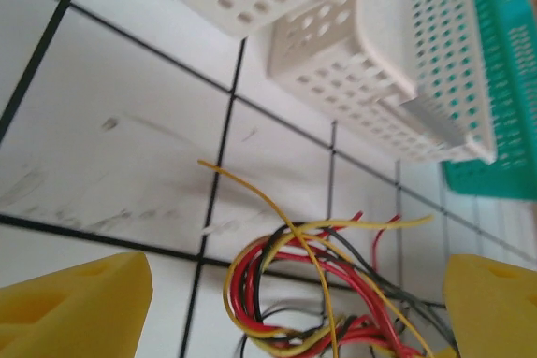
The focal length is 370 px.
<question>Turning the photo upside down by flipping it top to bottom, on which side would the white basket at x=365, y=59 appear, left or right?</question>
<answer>right</answer>
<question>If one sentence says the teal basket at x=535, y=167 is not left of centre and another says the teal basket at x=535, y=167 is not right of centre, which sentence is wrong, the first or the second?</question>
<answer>the second</answer>
